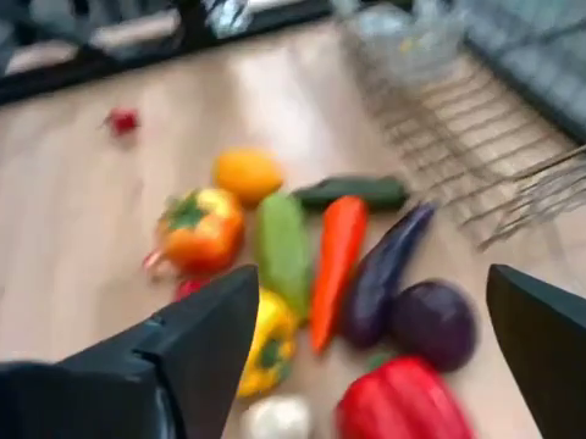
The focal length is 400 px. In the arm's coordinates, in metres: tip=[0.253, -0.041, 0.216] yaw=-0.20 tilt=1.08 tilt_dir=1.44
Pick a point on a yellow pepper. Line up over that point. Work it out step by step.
Yellow pepper: pixel (267, 365)
Going straight down, the gripper lands at: (392, 430)
Offset right in the picture ≈ -0.087 m
Offset up in the picture ≈ 0.053 m
Picture right, in the arm's axes = (cos(yaw), sin(yaw)) = (cos(-0.20), sin(-0.20)) = (0.980, -0.199)
Picture up, in the arm's axes = (-sin(yaw), cos(yaw)) = (0.199, 0.980)
Move = offset right × picture right + offset up × picture up = -0.087 × (0.980, -0.199) + 0.053 × (0.199, 0.980) = (-0.075, 0.069) m
New position = tip + move = (0.253, -0.041) + (-0.075, 0.069) = (0.178, 0.028) m
Distance to move = √((-0.075)² + 0.069²) = 0.102 m
Lined up to begin with (within 0.02 m)? 0.102 ≥ 0.02, so no
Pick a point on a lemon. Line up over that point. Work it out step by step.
Lemon: pixel (245, 170)
Going straight down, the gripper lands at: (392, 430)
Offset right in the picture ≈ -0.134 m
Offset up in the picture ≈ 0.264 m
Picture right, in the arm's axes = (cos(yaw), sin(yaw)) = (cos(-0.20), sin(-0.20)) = (0.980, -0.199)
Picture up, in the arm's axes = (-sin(yaw), cos(yaw)) = (0.199, 0.980)
Move = offset right × picture right + offset up × picture up = -0.134 × (0.980, -0.199) + 0.264 × (0.199, 0.980) = (-0.079, 0.285) m
New position = tip + move = (0.253, -0.041) + (-0.079, 0.285) = (0.174, 0.244) m
Distance to move = √((-0.079)² + 0.285²) = 0.296 m
Lined up to begin with (within 0.02 m)? 0.296 ≥ 0.02, so no
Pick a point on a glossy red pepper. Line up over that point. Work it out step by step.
Glossy red pepper: pixel (398, 404)
Going straight down, the gripper lands at: (392, 430)
Offset right in the picture ≈ 0.004 m
Offset up in the picture ≈ 0.014 m
Picture right, in the arm's axes = (cos(yaw), sin(yaw)) = (cos(-0.20), sin(-0.20)) = (0.980, -0.199)
Picture up, in the arm's axes = (-sin(yaw), cos(yaw)) = (0.199, 0.980)
Move = offset right × picture right + offset up × picture up = 0.004 × (0.980, -0.199) + 0.014 × (0.199, 0.980) = (0.007, 0.013) m
New position = tip + move = (0.253, -0.041) + (0.007, 0.013) = (0.260, -0.028) m
Distance to move = √(0.007² + 0.013²) = 0.015 m
Lined up to begin with (within 0.02 m)? 0.015 < 0.02, so yes
